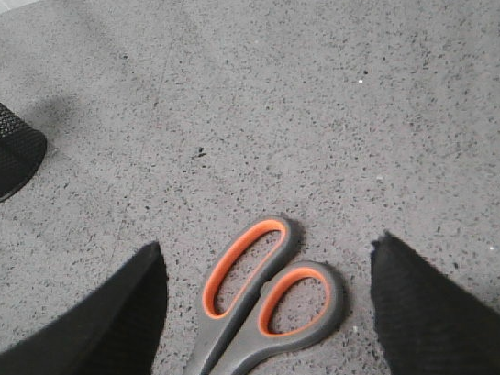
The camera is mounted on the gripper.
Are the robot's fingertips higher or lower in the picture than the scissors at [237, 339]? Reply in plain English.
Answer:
In the picture, the robot's fingertips appear higher than the scissors at [237, 339].
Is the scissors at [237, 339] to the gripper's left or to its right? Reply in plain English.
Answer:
The lateral correction needed for the scissors at [237, 339] is to the left.
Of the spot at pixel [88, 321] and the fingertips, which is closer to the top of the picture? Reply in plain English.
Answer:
The fingertips are nearer the top of the picture than the spot at pixel [88, 321].
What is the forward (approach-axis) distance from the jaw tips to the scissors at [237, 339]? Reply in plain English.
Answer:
Measured along the approach axis, the fingertips are short of the scissors at [237, 339] by 0.088 metres.
